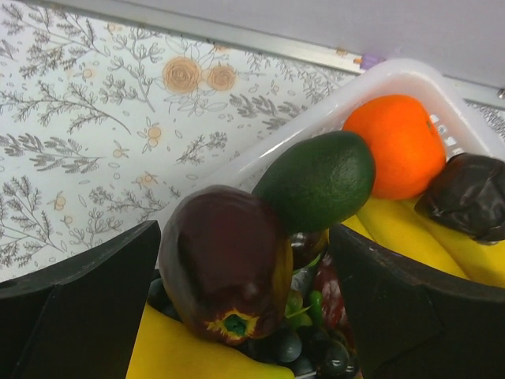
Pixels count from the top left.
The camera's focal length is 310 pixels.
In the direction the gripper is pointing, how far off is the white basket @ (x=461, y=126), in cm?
Still 9.1 centimetres.
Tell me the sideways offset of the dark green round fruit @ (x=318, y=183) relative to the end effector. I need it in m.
Probably 0.042 metres to the right.
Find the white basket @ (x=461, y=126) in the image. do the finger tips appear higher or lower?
The finger tips are lower in the image.
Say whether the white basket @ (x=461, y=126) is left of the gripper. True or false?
False
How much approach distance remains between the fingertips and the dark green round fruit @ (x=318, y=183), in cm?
The dark green round fruit @ (x=318, y=183): 3.5 centimetres.
